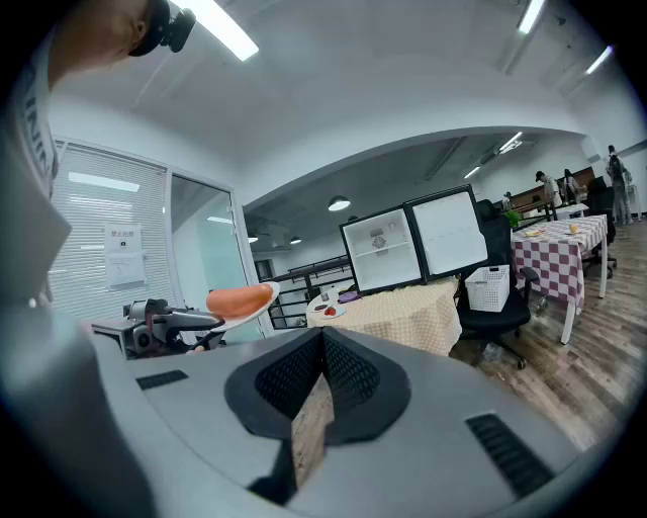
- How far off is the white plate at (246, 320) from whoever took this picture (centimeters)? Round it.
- I'd estimate 19 cm.
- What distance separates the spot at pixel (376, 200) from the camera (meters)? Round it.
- Looks like 3.62 m.
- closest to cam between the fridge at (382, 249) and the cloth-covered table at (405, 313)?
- The cloth-covered table is nearer.
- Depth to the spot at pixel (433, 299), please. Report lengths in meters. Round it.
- Around 0.56 m.
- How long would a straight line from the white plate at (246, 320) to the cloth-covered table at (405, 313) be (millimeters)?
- Around 569 mm.
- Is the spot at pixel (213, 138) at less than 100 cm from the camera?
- no
